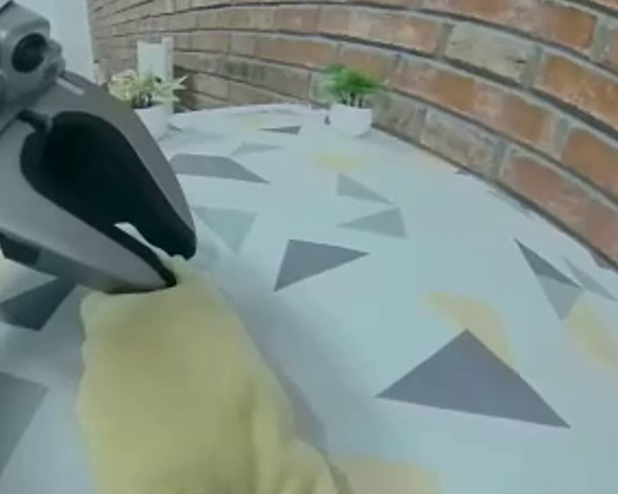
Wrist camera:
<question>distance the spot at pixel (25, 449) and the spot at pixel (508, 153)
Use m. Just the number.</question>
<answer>0.513</answer>
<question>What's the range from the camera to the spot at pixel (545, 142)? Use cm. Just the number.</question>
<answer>35.1</answer>
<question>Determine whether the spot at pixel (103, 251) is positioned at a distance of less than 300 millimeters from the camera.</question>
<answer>yep</answer>
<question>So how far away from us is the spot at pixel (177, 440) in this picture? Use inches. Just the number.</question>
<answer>3.7</answer>
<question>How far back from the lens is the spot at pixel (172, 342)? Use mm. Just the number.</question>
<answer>124</answer>
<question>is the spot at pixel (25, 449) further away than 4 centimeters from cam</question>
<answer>yep</answer>
